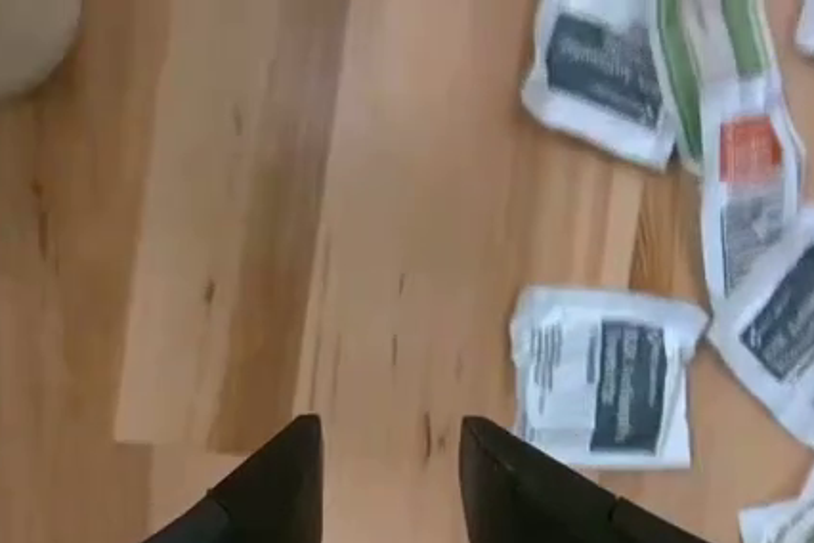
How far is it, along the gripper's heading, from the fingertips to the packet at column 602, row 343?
Approximately 6.2 centimetres.
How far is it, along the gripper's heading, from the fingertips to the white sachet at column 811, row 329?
Approximately 7.0 centimetres.
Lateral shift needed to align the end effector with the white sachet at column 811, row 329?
My estimate is 12.4 centimetres to the right.
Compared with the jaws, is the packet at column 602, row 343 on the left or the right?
right
